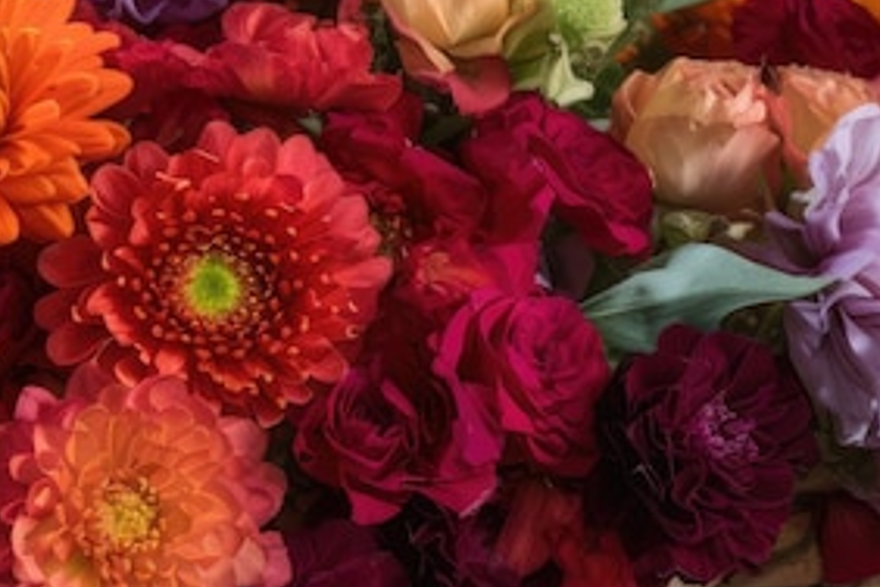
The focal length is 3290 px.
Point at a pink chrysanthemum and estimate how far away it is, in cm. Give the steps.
Location: (220, 270)
Edge pixels: (51, 282), (388, 260)
Span in the image = √((388 - 51)² + (282 - 260)²) = 338 px
True span ≈ 8.3 cm
Depth = focal length × true span / span in the image = 3290 × 8.3 / 338 = 80.8 cm
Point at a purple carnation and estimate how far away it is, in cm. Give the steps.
Location: (872, 282)
Edge pixels: (862, 107), (878, 444)
Span in the image = √((878 - 862)² + (444 - 107)²) = 337 px
True span ≈ 8.6 cm
Depth = focal length × true span / span in the image = 3290 × 8.6 / 337 = 84.0 cm
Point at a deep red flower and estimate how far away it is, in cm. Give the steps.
Location: (703, 454)
Edge pixels: (681, 576), (728, 332)
Span in the image = √((728 - 681)² + (576 - 332)²) = 248 px
True span ≈ 6.2 cm
Depth = focal length × true span / span in the image = 3290 × 6.2 / 248 = 82.2 cm
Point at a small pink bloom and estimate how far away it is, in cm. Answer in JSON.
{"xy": [120, 526], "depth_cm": 80.1}
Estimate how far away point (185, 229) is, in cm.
81.0
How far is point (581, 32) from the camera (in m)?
0.871
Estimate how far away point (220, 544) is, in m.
0.797
